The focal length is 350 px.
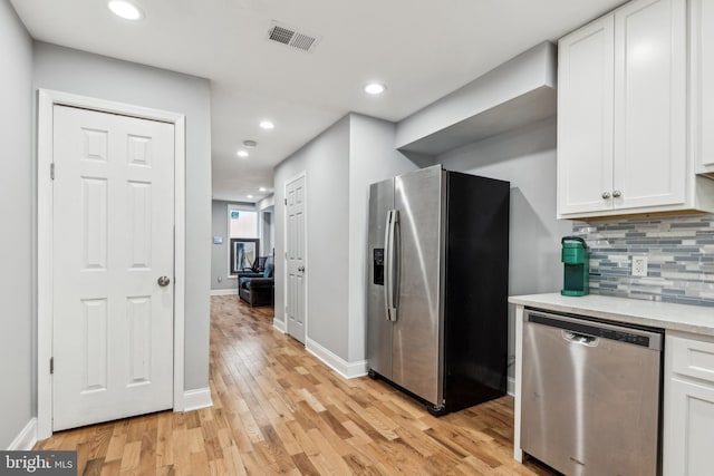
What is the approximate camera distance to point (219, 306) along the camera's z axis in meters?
7.52

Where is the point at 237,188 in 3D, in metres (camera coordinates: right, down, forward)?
(-2.69, -1.10, 7.75)

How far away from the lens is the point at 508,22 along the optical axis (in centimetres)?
200

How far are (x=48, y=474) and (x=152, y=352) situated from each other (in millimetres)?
798

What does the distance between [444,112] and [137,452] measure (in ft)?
10.6

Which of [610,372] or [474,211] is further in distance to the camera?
[474,211]

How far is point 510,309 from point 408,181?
1397mm

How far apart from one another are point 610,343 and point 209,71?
302 cm

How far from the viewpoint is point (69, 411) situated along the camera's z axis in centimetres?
224

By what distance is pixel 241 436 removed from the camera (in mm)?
2227

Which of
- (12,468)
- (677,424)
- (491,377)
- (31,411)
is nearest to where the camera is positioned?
(677,424)

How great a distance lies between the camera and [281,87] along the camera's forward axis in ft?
9.36

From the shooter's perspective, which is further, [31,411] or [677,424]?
[31,411]

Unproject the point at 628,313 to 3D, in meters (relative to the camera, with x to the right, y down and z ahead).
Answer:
(1.23, 0.34, 1.56)

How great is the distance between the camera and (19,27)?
196 cm

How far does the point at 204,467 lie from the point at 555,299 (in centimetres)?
221

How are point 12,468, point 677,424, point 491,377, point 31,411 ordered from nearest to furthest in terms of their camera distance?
point 677,424, point 12,468, point 31,411, point 491,377

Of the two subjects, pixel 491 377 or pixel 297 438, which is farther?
pixel 491 377

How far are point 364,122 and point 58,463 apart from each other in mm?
3305

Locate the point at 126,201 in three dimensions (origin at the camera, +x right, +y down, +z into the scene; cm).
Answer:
(-160, -26, 240)

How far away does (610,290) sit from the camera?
2.27 meters

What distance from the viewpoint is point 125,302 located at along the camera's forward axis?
2.39 m

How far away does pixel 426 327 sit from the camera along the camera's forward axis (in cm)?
261
